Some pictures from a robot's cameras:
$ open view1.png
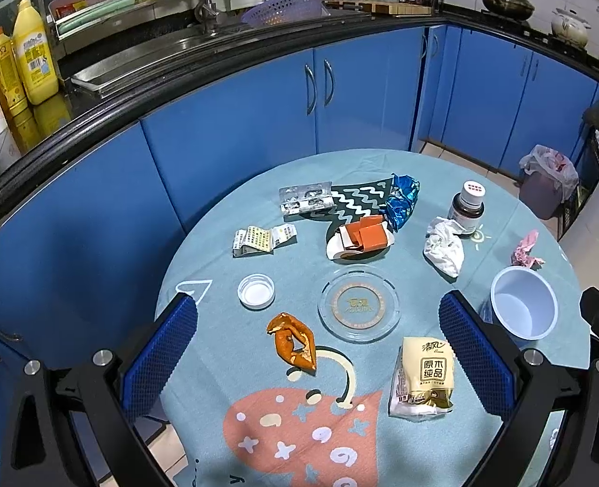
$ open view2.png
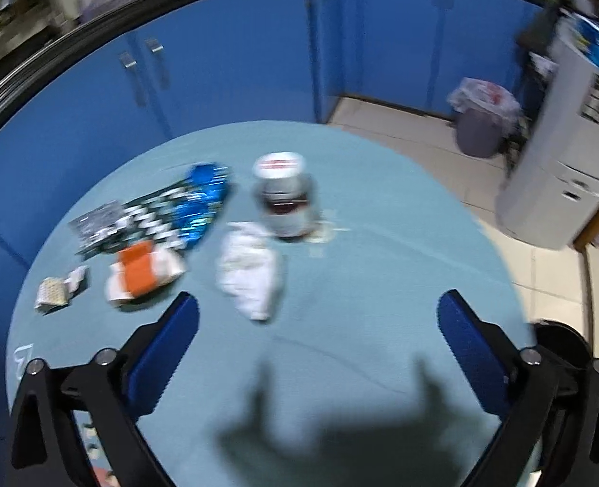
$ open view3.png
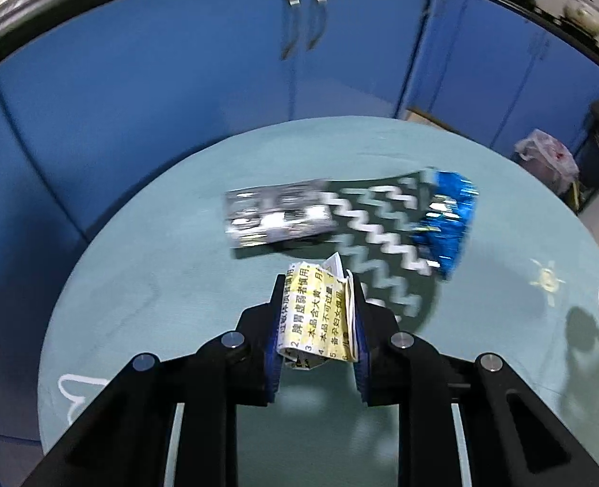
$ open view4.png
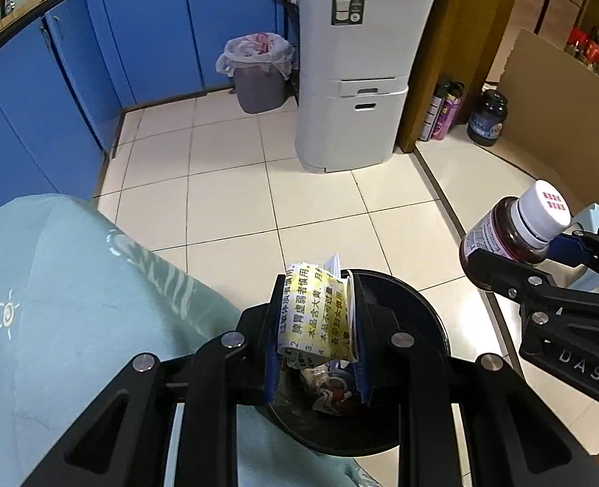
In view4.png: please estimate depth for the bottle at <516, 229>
0.121 m
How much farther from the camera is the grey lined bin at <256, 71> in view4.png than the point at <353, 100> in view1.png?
0.304 m
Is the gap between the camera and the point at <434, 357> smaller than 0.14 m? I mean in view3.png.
Yes
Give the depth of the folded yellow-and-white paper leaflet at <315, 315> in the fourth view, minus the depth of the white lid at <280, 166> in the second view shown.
-0.117 m
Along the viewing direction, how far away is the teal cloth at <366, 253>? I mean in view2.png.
0.240 m
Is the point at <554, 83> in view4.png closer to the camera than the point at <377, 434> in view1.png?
No
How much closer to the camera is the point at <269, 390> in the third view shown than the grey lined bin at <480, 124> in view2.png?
0.927 m
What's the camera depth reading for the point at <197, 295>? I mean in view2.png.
0.236 m
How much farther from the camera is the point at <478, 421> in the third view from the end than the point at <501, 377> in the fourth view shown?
0.094 m
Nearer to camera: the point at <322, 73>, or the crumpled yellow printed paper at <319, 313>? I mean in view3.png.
The crumpled yellow printed paper at <319, 313>
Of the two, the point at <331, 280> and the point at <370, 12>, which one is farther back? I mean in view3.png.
The point at <370, 12>
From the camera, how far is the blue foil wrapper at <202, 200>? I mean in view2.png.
0.270 m
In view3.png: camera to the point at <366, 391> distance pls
0.066 m
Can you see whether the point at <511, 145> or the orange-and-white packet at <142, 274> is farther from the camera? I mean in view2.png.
The point at <511, 145>
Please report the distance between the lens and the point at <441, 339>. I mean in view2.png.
0.190 m
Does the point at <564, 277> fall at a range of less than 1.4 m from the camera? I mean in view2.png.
Yes
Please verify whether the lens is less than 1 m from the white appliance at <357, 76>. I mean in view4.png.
Yes
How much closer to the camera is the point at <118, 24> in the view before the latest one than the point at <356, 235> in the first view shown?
0.179 m
